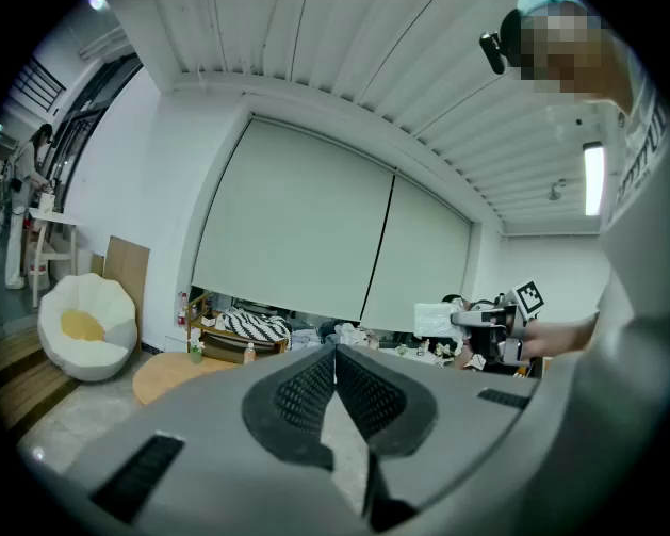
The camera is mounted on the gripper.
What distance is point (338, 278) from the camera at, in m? approx. 1.63 metres
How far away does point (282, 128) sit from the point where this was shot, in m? approx. 1.35 metres
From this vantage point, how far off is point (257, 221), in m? approx. 1.37 metres
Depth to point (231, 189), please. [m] approx. 1.28 metres
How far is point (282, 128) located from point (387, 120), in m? approx. 1.14 metres
